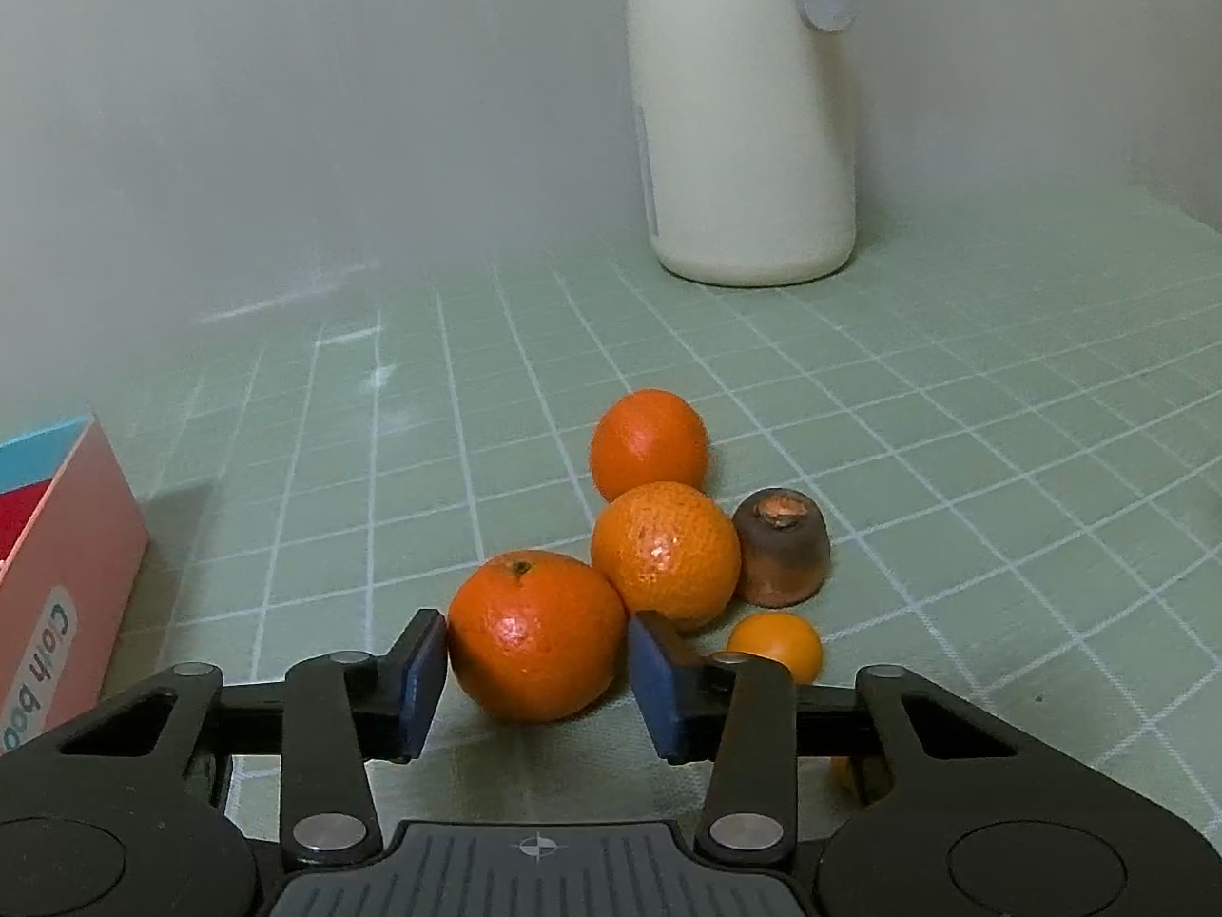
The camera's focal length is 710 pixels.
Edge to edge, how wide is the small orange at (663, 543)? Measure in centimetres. 3.1
